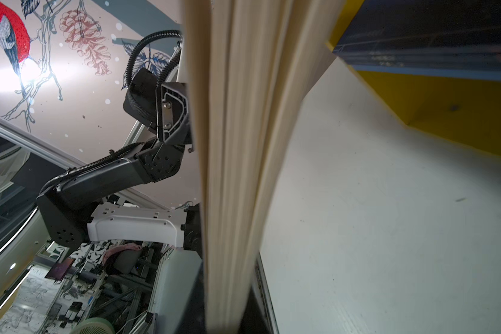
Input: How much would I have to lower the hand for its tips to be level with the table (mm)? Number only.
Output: 240
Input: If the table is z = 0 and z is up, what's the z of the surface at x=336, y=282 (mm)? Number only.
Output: 0
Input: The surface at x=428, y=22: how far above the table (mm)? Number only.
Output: 176
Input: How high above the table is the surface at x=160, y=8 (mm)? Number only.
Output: 458
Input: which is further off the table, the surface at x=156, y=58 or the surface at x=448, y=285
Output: surface at x=156, y=58
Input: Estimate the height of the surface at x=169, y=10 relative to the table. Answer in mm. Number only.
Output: 436
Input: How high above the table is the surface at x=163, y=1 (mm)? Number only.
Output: 460
